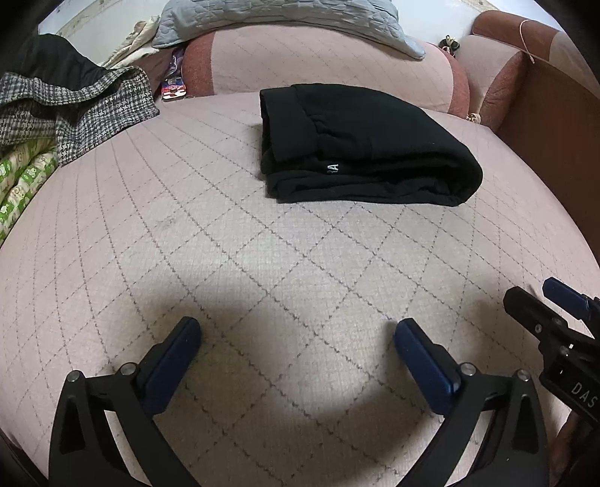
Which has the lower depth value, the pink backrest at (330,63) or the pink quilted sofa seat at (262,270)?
The pink quilted sofa seat
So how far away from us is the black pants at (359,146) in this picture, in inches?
Approximately 5.8 inches
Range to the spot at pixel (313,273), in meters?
Approximately 0.135 meters
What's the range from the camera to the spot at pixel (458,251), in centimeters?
Approximately 15.0 centimeters
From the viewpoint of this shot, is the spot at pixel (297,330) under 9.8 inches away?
Yes
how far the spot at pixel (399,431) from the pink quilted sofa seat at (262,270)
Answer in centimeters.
Approximately 11.8 centimeters
